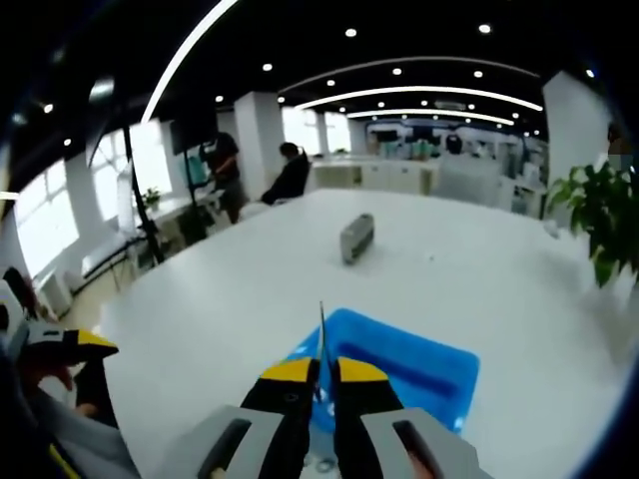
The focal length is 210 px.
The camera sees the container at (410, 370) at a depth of 19.6 cm.
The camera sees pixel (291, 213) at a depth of 79.9 cm.
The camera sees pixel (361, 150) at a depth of 531.9 cm.
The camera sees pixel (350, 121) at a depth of 494.7 cm.
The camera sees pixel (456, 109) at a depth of 300.6 cm.
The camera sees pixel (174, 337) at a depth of 27.3 cm.
